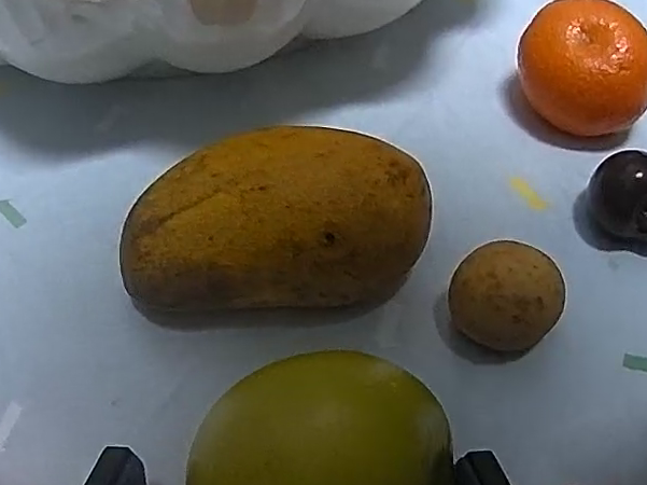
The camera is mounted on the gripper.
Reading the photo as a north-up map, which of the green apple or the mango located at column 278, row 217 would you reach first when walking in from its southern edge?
The green apple
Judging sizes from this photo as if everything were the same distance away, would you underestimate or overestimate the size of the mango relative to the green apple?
Underestimate
